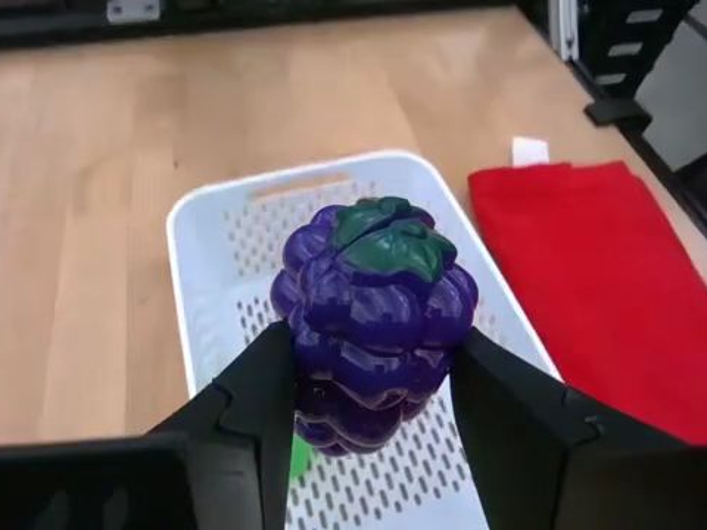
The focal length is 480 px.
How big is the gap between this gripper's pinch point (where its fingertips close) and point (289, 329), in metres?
0.02

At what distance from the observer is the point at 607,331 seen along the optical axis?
283 millimetres

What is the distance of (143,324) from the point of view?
28.8cm

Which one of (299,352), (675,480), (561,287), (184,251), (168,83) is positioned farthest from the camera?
(168,83)

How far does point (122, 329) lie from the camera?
0.937ft

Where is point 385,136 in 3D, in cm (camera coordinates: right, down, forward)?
(2.5, -10.4, 38.9)

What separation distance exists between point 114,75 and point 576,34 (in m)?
0.43

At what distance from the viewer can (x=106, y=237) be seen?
1.054 feet

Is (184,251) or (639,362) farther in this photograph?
(639,362)

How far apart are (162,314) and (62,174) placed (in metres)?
0.15

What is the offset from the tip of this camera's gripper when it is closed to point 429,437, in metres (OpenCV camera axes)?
(0.033, 0.073, 0.146)

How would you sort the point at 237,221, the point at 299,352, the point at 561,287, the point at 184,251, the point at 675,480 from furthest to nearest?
the point at 561,287 > the point at 237,221 > the point at 184,251 > the point at 299,352 > the point at 675,480

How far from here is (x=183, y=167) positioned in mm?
360

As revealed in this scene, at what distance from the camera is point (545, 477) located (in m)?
0.07

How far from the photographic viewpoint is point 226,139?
37.9 cm

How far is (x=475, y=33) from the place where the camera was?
18.71 inches

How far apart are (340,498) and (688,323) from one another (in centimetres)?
23.0

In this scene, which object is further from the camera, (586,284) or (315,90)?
(315,90)

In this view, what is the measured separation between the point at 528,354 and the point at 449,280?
0.483ft

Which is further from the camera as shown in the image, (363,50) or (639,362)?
(363,50)

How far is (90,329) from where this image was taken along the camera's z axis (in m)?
0.28

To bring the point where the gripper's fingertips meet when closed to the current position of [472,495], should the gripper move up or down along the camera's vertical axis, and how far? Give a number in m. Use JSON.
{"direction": "down", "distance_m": 0.097}

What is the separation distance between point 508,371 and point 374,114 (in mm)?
352

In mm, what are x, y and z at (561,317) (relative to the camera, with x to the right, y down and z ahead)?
(125, 31, 288)

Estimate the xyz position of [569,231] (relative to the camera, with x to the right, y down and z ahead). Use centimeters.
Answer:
(14.4, -2.2, 32.3)

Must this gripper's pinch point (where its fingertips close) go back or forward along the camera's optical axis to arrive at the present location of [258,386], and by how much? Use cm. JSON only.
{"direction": "back", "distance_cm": 3.5}
